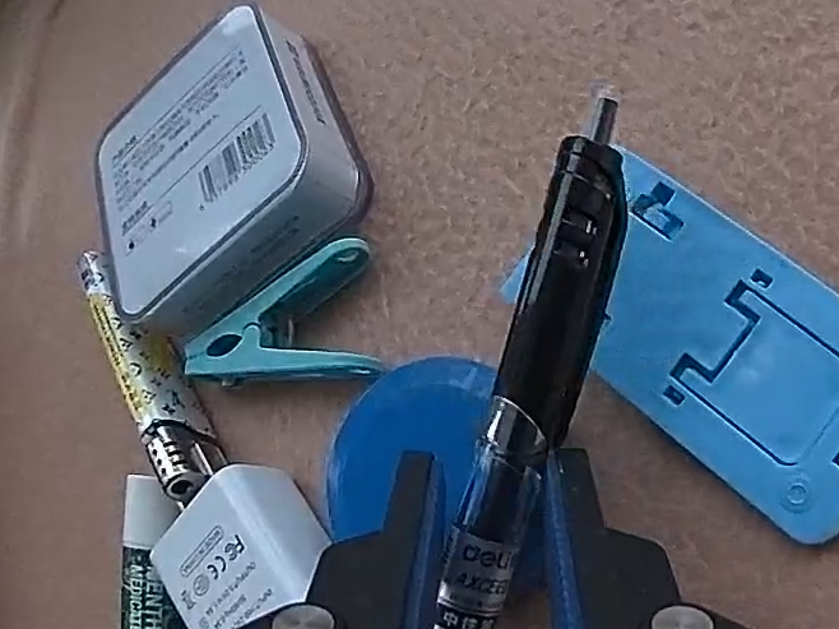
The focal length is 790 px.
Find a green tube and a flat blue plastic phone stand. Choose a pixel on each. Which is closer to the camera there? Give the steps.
Green tube: at (131, 596), depth ≈ 16.6 cm
Flat blue plastic phone stand: at (724, 361), depth ≈ 12.8 cm
Comparison: 12.8 < 16.6
Closer: flat blue plastic phone stand
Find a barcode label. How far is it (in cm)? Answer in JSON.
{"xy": [221, 163], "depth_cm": 17.7}
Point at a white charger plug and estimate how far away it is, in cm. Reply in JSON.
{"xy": [231, 554], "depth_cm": 14.5}
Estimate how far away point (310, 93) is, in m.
0.185
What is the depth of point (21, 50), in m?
0.324
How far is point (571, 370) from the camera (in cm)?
11.7
